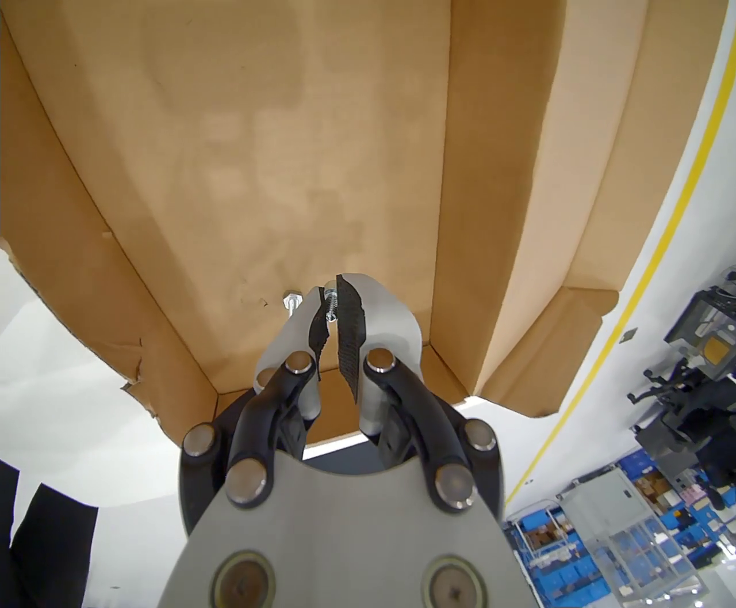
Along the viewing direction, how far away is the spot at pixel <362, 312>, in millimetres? 105mm
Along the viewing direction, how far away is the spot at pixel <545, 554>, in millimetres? 4308mm
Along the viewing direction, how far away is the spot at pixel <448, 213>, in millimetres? 183mm
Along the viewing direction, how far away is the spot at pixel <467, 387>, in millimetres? 221mm
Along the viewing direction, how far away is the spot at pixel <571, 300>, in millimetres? 300mm
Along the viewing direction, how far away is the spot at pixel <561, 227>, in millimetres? 203mm
